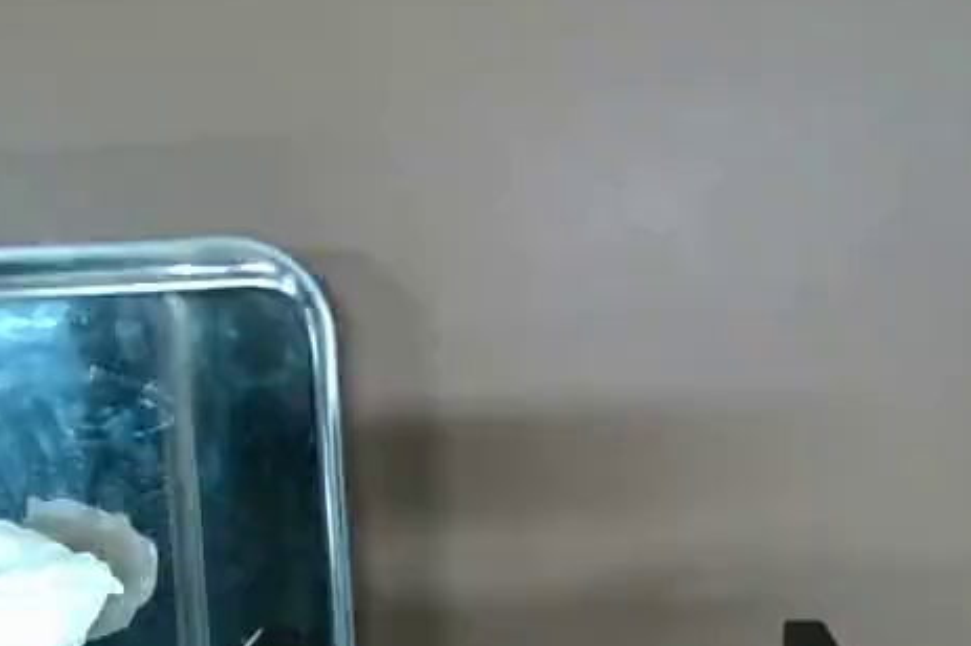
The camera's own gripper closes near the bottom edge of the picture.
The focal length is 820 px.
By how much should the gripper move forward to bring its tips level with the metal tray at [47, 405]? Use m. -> 0.074 metres
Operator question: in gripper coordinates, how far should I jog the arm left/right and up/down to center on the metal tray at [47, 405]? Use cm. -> left by 14.6 centimetres, then up by 2.9 centimetres
